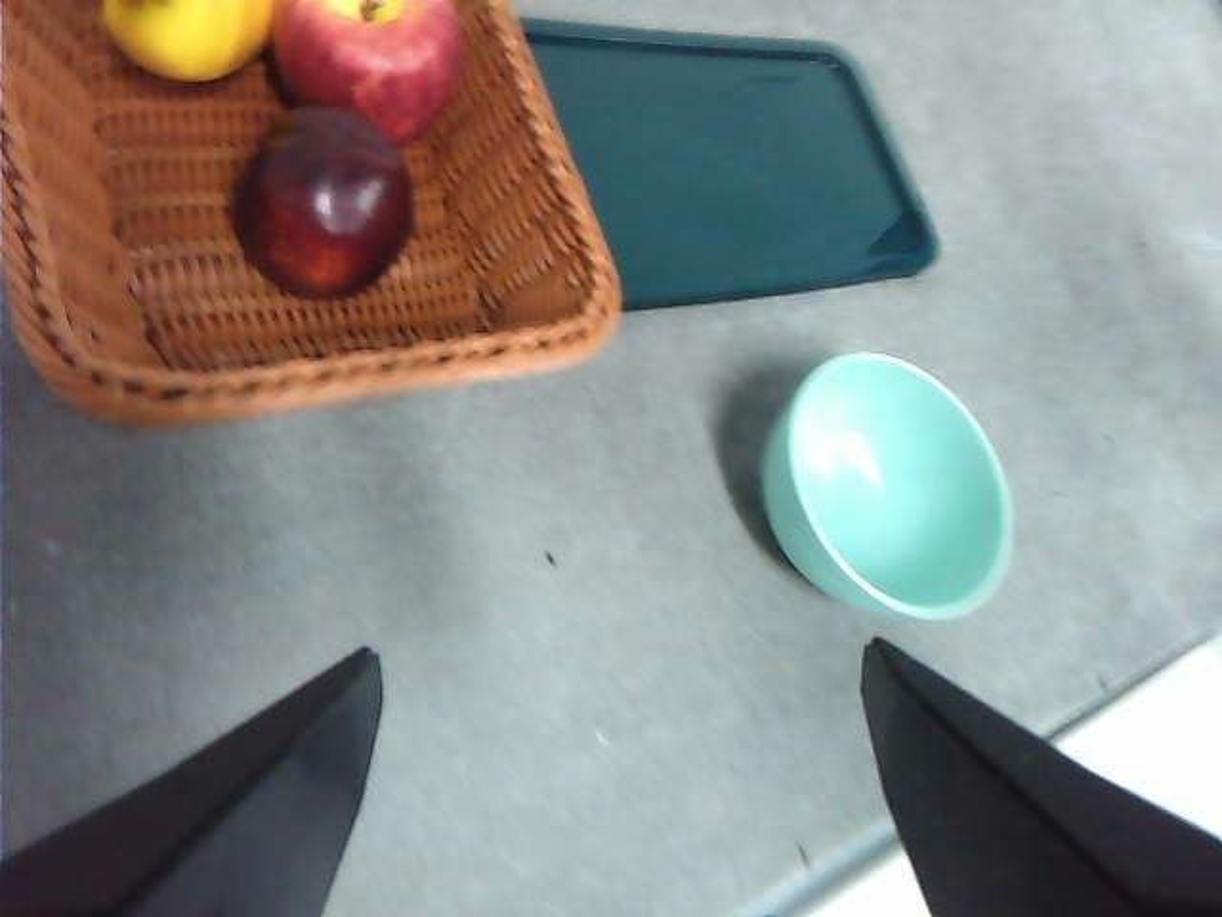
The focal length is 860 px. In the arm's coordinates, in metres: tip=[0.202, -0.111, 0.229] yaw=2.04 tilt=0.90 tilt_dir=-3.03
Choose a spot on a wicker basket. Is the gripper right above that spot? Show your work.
Wicker basket: at (146, 319)
Spot straight below the gripper: (382, 803)
Error right in the picture ~ -0.105 m
Error up in the picture ~ 0.155 m
Picture right, in the arm's axes = (cos(yaw), sin(yaw)) = (cos(2.04), sin(2.04)) = (-0.452, 0.892)
Picture up, in the arm's axes = (-sin(yaw), cos(yaw)) = (-0.892, -0.452)
Move = error right * picture right + error up * picture up = -0.105 * (-0.452, 0.892) + 0.155 * (-0.892, -0.452) = (-0.091, -0.164) m
Target = tip + move = (0.202, -0.111) + (-0.091, -0.164) = (0.111, -0.275) m
Length of the move = sqrt((-0.091)**2 + (-0.164)**2) = 0.188 m
Lined up (within 0.02 m)? 0.188 >= 0.02, so no
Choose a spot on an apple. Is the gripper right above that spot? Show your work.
Apple: at (379, 58)
Spot straight below the gripper: (382, 803)
Error right in the picture ~ -0.046 m
Error up in the picture ~ 0.244 m
Picture right, in the arm's axes = (cos(yaw), sin(yaw)) = (cos(2.04), sin(2.04)) = (-0.452, 0.892)
Picture up, in the arm's axes = (-sin(yaw), cos(yaw)) = (-0.892, -0.452)
Move = error right * picture right + error up * picture up = -0.046 * (-0.452, 0.892) + 0.244 * (-0.892, -0.452) = (-0.197, -0.151) m
Target = tip + move = (0.202, -0.111) + (-0.197, -0.151) = (0.005, -0.262) m
Length of the move = sqrt((-0.197)**2 + (-0.151)**2) = 0.248 m
Lined up (within 0.02 m)? 0.248 >= 0.02, so no
